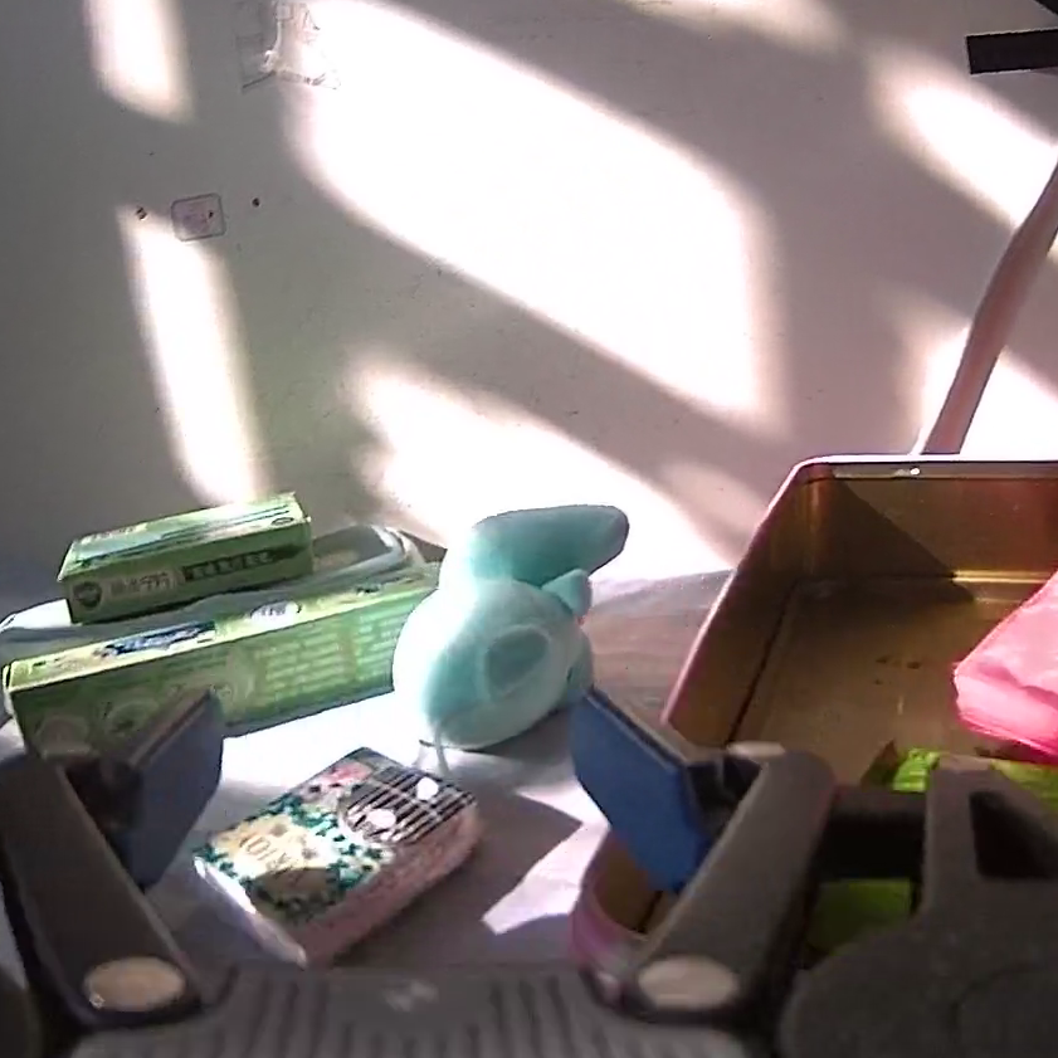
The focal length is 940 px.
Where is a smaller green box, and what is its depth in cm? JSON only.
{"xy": [185, 559], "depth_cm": 43.3}
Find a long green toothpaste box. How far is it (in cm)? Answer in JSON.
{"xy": [237, 666], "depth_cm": 37.6}
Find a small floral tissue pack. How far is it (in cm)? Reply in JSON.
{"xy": [344, 843], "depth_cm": 25.8}
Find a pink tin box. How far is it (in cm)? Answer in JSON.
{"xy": [828, 554], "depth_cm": 39.7}
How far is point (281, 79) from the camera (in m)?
0.458
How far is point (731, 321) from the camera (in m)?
0.428
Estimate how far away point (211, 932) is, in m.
0.255
